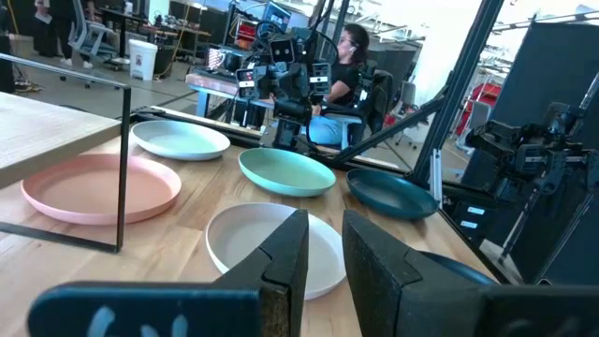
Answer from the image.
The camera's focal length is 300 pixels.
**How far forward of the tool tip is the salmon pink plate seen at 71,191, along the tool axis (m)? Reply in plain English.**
Only counting the approach direction, the salmon pink plate seen at 71,191 is forward of the fingertip plane by 0.277 metres.

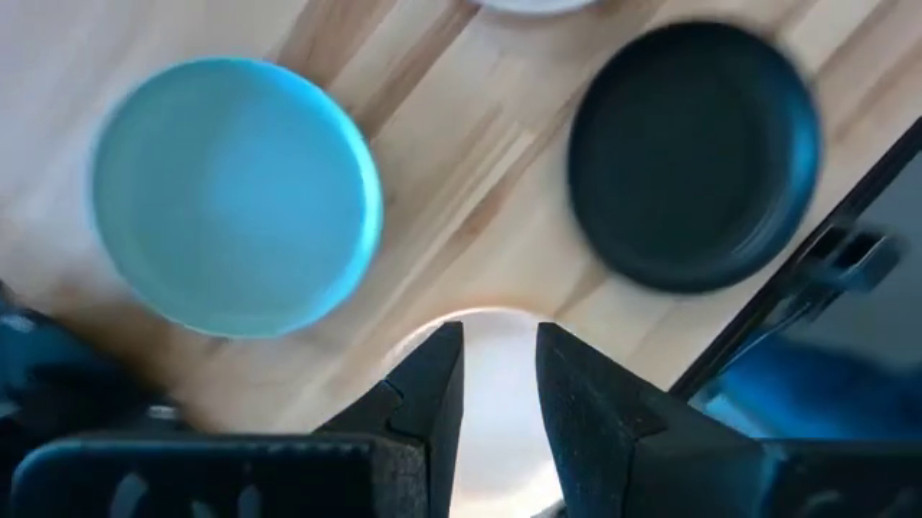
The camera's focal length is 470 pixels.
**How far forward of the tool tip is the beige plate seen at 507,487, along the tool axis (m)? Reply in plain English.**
Only counting the approach direction, the beige plate seen at 507,487 is forward of the fingertip plane by 0.207 metres.

